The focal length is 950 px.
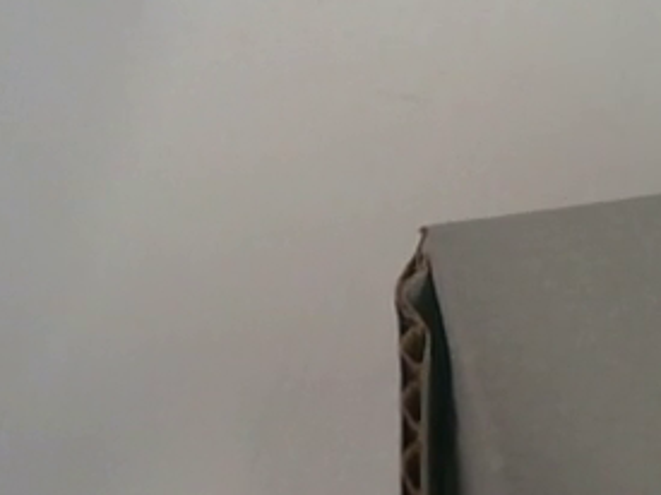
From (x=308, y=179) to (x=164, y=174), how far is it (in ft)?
0.104

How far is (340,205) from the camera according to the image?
191mm

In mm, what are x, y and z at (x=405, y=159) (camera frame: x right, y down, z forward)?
(15, -17, 187)

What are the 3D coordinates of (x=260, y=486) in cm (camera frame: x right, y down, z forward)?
(-1.4, 4.9, 19.2)

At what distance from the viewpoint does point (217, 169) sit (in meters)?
0.200

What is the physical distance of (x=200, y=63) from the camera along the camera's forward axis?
20.2cm

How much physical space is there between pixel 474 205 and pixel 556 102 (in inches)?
0.98

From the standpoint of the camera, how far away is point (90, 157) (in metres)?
0.209

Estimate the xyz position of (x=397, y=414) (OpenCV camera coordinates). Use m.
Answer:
(0.013, 0.033, 0.184)

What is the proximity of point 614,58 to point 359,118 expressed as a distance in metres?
0.051

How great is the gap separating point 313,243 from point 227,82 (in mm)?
38

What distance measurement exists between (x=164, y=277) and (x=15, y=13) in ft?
0.220

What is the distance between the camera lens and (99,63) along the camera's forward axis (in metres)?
0.210

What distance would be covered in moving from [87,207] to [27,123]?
23 millimetres

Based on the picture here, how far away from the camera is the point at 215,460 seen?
196mm

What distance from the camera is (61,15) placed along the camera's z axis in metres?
0.213

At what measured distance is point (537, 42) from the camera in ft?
0.591

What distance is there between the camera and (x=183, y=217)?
0.660 ft
